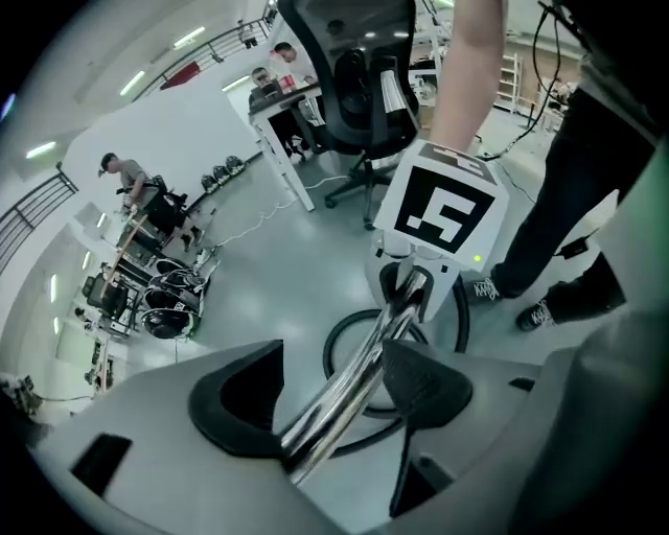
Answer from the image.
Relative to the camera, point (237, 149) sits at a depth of 107.2 inches.
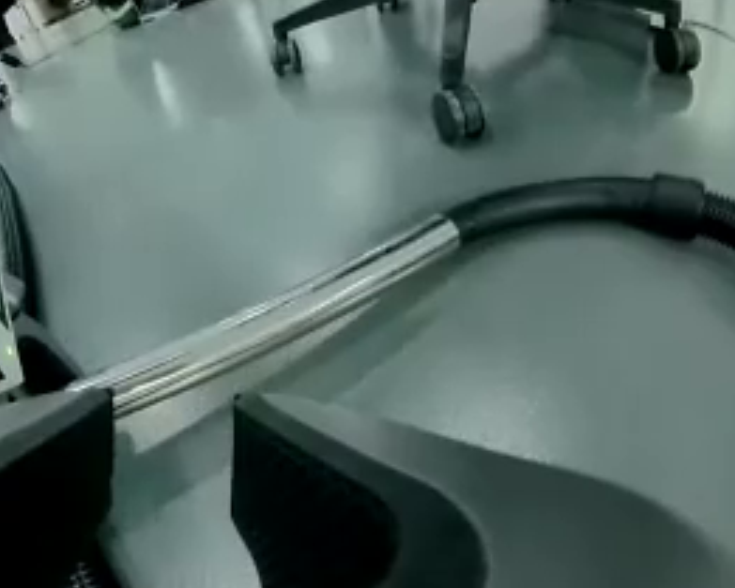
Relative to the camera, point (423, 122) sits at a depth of 21.6 inches.
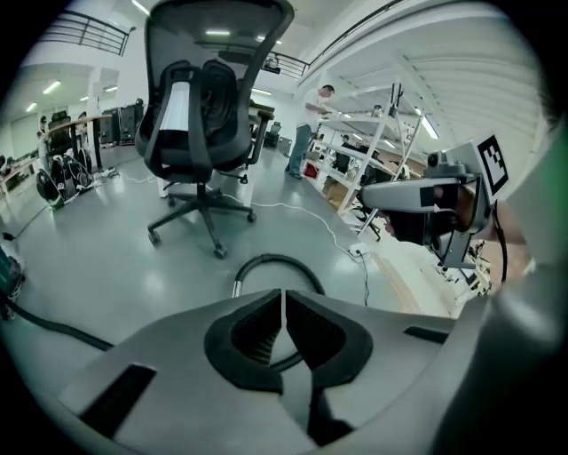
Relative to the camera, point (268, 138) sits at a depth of 192.4 inches.
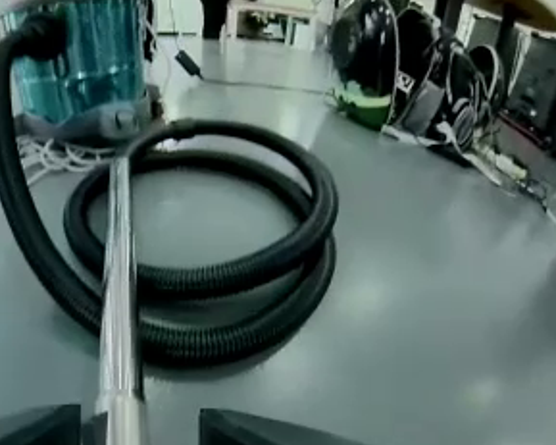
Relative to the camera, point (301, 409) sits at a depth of 10.8 inches.
